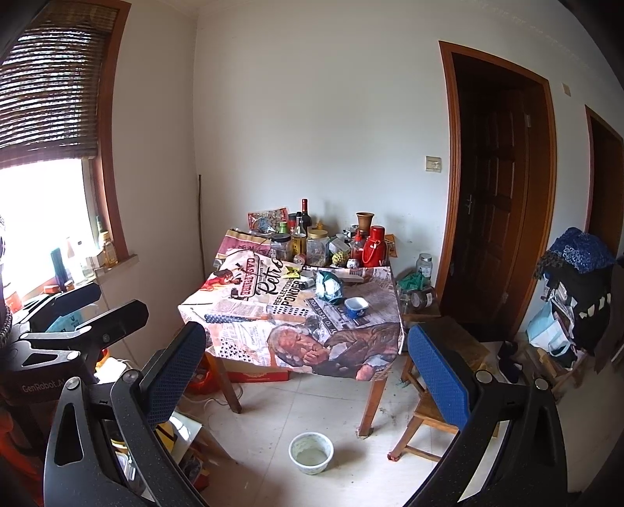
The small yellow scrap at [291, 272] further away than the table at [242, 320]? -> Yes
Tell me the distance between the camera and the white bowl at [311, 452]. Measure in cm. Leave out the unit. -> 84.4
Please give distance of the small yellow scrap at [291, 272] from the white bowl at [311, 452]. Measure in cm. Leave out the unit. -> 86.6
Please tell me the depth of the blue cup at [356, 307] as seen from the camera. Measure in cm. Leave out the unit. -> 75.2
